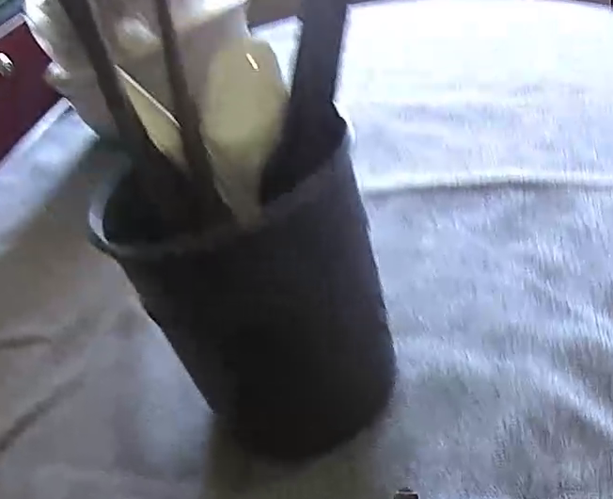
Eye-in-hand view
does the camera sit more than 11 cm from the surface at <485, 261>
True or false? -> True
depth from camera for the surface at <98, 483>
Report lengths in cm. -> 22 cm.
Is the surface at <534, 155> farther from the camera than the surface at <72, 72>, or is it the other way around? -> It's the surface at <72, 72>.
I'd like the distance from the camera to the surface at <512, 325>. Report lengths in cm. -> The depth is 22 cm.
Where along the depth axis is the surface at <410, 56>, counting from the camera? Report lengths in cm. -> 48 cm.
